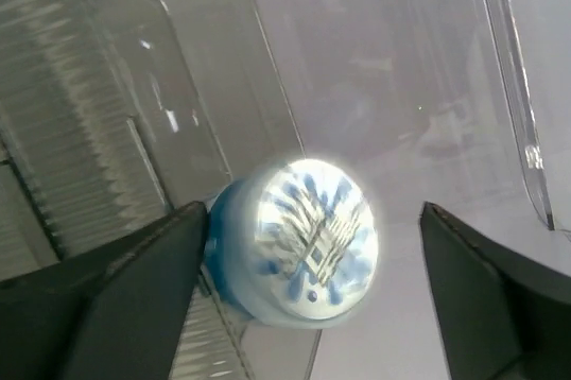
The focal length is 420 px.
### Looking at the image, how far left or right of the fingertips is the blue-and-white roll at pixel 298,239? Answer in mm. Reply in plain English.
Roughly 6 mm left.

